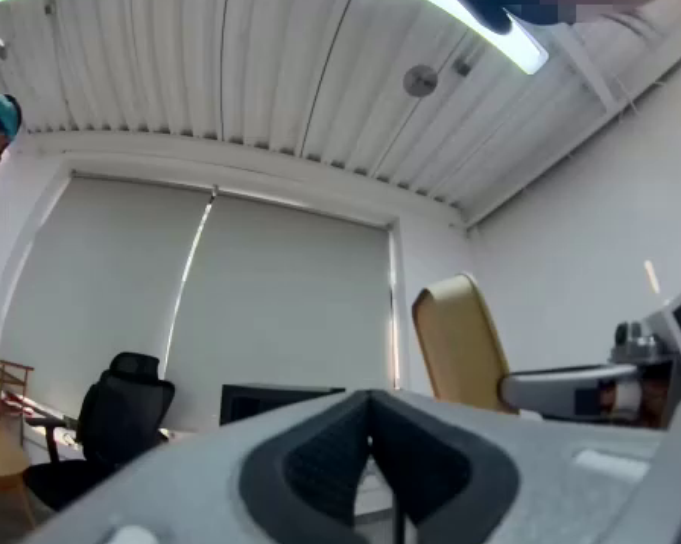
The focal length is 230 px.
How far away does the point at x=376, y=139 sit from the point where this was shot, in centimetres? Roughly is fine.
That's 180 cm.

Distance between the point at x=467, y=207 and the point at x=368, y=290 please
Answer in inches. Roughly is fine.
About 62 in apart.

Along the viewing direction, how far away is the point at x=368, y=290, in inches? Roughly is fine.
About 79 in.

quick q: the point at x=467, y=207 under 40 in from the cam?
No

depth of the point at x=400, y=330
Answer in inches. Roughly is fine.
Somewhere near 72 in.

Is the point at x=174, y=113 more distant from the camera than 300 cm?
No

